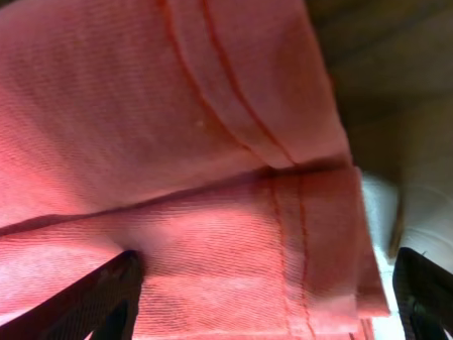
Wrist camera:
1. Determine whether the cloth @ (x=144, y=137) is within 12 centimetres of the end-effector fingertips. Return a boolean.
True
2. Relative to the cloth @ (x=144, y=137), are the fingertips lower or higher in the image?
Lower
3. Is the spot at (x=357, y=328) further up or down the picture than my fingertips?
Down
